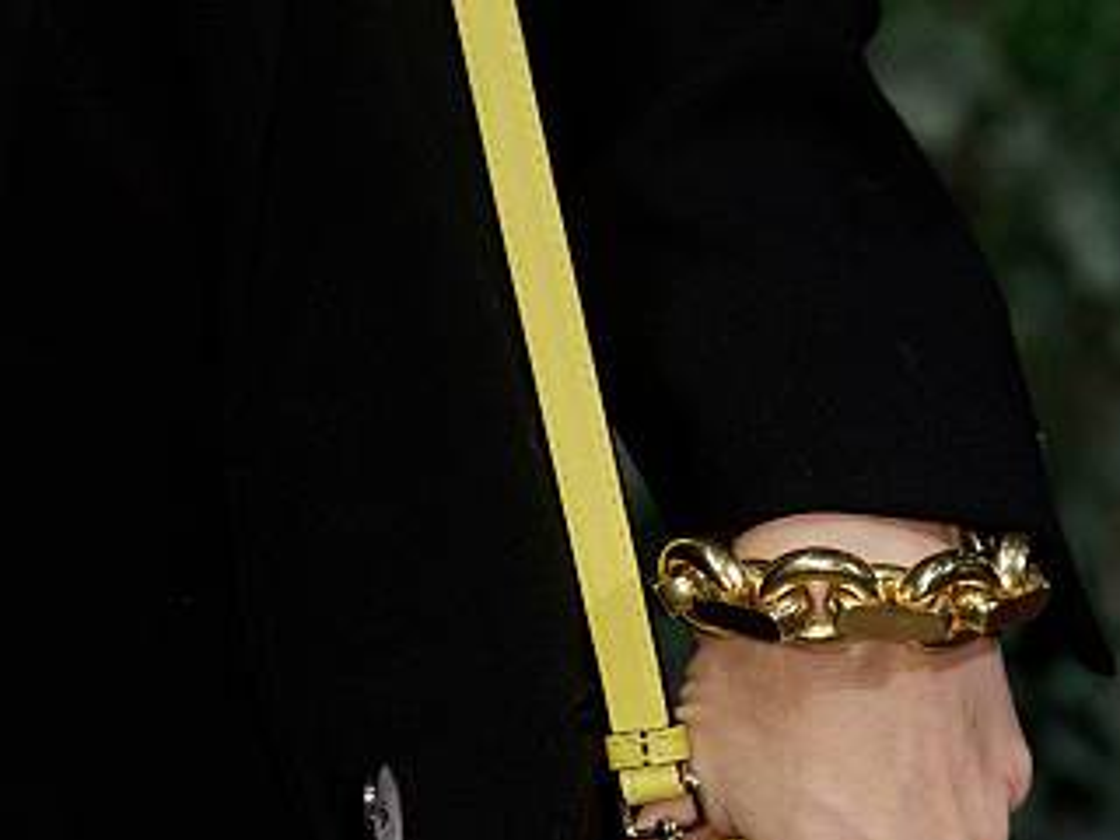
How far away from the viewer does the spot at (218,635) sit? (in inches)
49.7in

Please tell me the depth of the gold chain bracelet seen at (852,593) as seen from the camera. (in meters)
1.257m

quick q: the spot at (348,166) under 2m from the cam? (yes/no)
yes

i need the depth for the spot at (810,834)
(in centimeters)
127.1cm

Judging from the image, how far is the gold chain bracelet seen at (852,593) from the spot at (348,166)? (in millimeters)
139mm

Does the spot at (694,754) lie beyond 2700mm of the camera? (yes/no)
no

